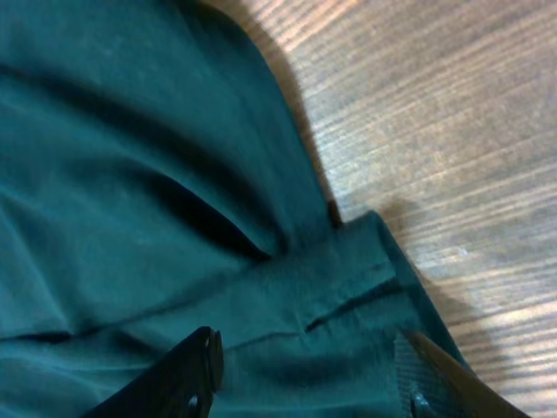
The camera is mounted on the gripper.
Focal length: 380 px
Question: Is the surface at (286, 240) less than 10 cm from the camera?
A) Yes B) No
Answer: B)

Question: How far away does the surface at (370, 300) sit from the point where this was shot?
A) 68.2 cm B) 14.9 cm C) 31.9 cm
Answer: B)

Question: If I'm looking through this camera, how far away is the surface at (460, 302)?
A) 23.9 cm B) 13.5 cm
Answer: B)

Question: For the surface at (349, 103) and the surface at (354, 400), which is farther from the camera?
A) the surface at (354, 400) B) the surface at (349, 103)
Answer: A)

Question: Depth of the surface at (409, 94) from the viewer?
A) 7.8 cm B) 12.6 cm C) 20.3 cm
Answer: B)

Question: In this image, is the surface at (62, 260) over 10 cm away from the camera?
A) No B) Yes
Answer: B)

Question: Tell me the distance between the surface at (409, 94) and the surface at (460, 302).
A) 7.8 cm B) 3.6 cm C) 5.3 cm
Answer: A)

